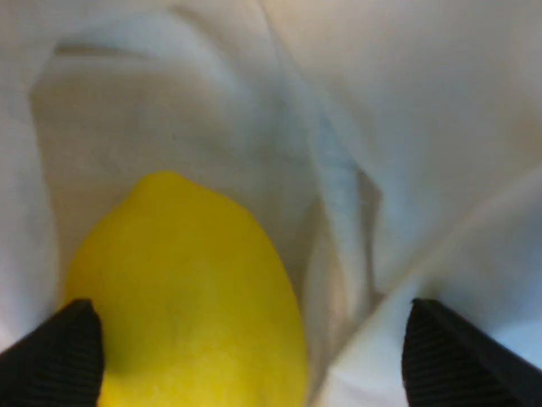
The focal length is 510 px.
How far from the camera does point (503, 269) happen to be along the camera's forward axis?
0.12 m

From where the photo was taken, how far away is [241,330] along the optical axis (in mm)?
116

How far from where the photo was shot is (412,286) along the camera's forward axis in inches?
4.95

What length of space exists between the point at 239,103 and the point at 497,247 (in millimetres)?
69

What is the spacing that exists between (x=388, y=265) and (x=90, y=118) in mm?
82

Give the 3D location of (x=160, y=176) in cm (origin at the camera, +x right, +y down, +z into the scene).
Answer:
(-2.8, -0.7, 12.6)

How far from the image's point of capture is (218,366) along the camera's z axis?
114 mm

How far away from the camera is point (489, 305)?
0.396 feet

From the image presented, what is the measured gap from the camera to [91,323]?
0.352ft

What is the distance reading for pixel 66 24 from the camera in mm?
116

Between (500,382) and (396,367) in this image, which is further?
(396,367)

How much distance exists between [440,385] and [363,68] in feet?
0.23

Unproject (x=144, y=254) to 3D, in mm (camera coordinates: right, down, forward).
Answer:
(-29, 12, 115)

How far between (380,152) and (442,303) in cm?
3.8

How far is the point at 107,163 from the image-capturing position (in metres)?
0.13

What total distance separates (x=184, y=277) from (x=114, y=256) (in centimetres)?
1.7

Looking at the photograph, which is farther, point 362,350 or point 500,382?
point 362,350

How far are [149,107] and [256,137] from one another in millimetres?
27

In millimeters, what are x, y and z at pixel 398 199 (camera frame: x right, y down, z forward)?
(31, -1, 126)

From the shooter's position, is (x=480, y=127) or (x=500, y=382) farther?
(x=480, y=127)

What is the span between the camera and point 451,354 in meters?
0.10
